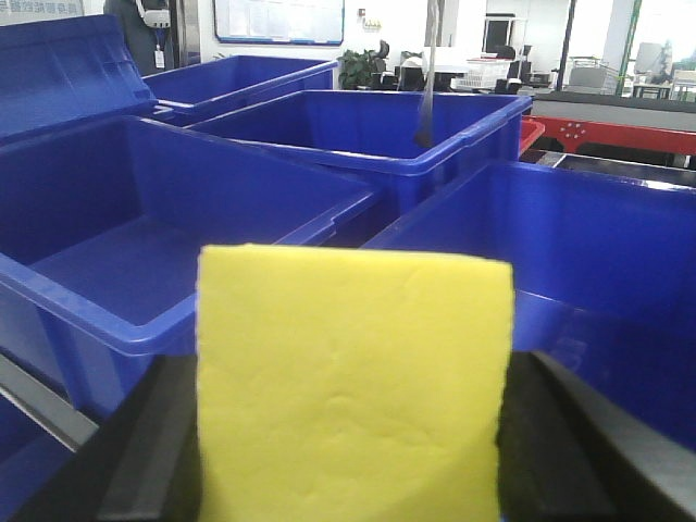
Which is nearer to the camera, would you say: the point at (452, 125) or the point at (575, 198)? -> the point at (575, 198)
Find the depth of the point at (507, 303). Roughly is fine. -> about 93 mm
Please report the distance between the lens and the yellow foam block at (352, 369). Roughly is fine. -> about 90 mm
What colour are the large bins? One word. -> Blue
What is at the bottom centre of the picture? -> It is a plain yellow block held between two dark gripper fingers.
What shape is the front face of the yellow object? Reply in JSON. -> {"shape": "rectangle"}
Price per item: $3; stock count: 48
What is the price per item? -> $3 per item
